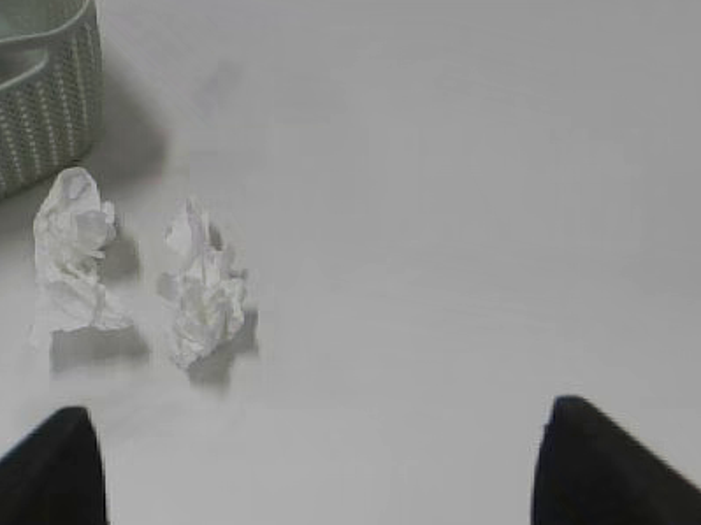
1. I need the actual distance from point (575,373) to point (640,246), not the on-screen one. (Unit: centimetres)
7.9
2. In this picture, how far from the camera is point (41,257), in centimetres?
35.3
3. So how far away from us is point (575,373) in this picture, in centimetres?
35.8
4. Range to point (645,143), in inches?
17.5
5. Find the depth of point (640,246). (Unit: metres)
0.401
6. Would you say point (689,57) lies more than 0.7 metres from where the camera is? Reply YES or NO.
NO
